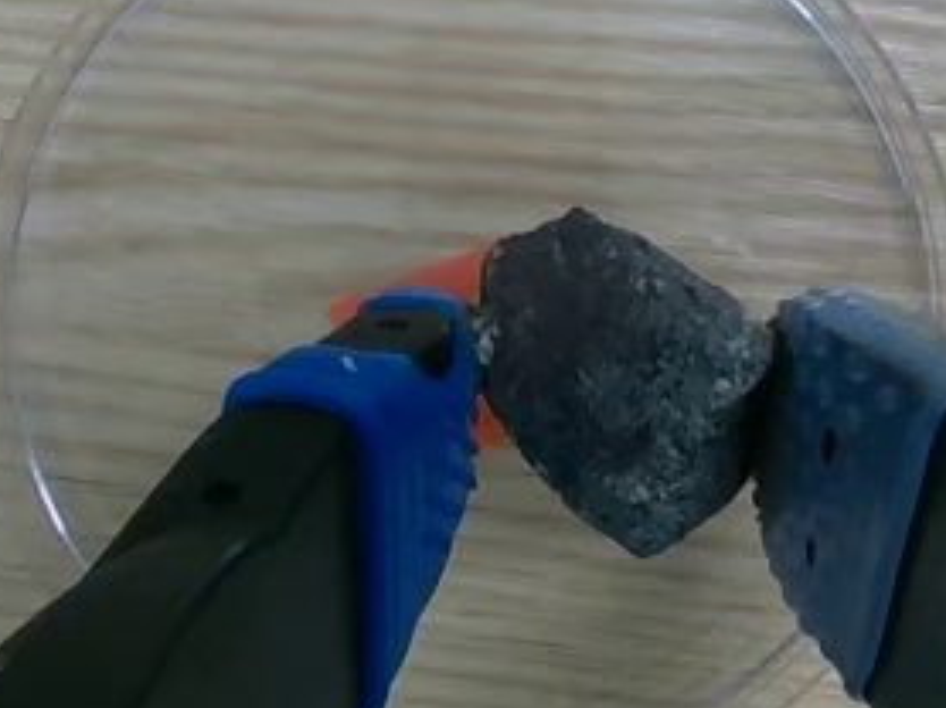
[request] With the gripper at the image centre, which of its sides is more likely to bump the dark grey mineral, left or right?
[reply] right
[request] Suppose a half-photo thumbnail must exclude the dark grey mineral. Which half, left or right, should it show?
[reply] left
